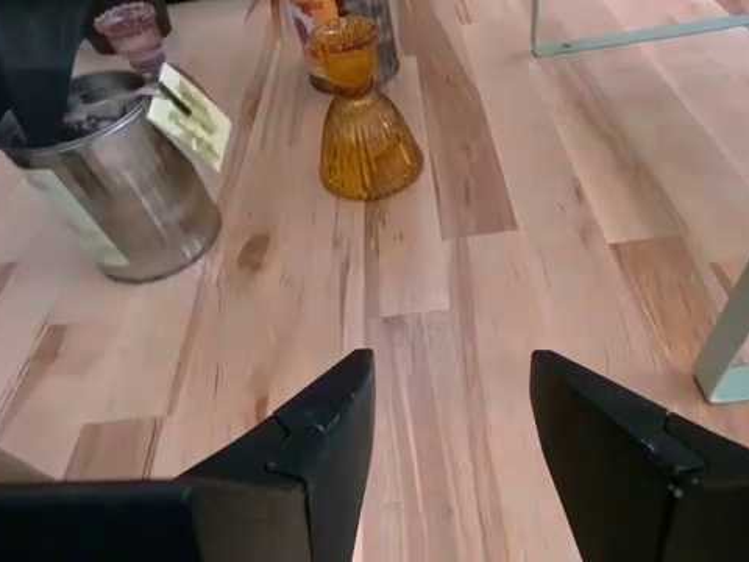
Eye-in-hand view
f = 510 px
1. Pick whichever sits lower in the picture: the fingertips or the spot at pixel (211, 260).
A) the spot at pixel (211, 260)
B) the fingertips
B
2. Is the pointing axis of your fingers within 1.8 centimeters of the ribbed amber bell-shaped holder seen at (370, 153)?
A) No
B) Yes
A
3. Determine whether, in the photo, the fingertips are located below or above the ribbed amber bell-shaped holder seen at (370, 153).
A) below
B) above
A
